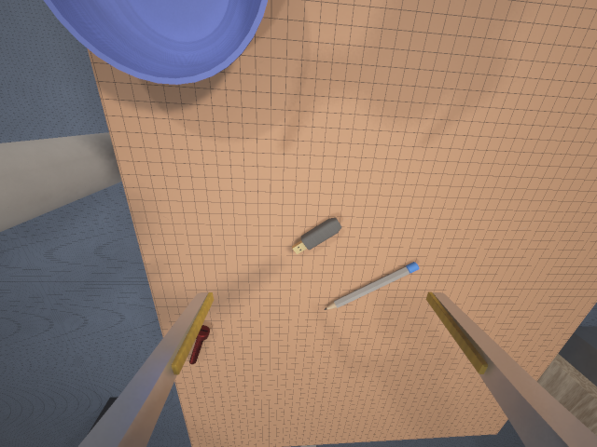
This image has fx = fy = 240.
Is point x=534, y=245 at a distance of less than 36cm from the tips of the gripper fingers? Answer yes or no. Yes
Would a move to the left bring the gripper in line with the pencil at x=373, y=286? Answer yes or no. No
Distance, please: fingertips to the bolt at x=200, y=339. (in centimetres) 20.6
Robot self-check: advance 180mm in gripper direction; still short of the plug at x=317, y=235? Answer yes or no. No
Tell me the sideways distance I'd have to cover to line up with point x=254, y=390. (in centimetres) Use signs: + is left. 7.0
